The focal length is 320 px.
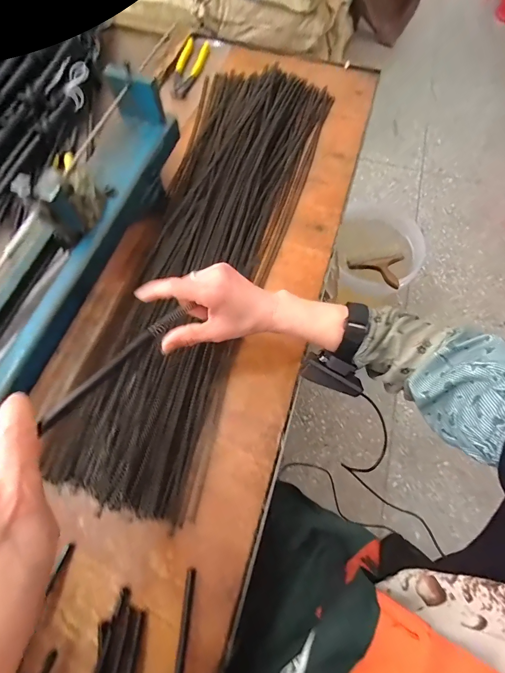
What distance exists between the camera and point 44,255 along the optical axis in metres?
0.409

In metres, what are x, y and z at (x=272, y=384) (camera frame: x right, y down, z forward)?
(0.026, 0.062, 0.410)

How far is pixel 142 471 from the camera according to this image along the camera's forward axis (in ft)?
1.157

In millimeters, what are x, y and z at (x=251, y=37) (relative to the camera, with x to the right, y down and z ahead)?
(-3, -1081, 1143)

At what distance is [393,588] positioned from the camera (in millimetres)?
256

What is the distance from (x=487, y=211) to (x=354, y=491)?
1.329 m

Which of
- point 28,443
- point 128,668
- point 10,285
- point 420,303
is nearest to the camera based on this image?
point 28,443

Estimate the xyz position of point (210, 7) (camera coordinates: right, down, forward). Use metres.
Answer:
(-0.145, -1.145, 1.101)

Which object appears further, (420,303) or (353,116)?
(420,303)

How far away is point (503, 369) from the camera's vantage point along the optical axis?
24.8 centimetres

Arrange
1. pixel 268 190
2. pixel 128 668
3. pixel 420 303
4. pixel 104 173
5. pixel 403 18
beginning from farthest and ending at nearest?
pixel 403 18 → pixel 420 303 → pixel 268 190 → pixel 104 173 → pixel 128 668

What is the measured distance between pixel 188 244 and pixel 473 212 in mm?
1472

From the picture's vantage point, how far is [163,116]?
0.454 m

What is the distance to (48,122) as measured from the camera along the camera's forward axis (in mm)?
518

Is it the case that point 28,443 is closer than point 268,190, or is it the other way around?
point 28,443

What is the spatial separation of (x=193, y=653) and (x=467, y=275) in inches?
56.17

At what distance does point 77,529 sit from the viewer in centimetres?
34.6

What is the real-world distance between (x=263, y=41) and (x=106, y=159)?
43.66 inches

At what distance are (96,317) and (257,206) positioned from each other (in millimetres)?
298

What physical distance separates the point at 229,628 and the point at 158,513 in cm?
13.2

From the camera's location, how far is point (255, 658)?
360 mm

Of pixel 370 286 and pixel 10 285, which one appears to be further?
pixel 370 286

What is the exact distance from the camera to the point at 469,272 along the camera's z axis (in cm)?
126.4
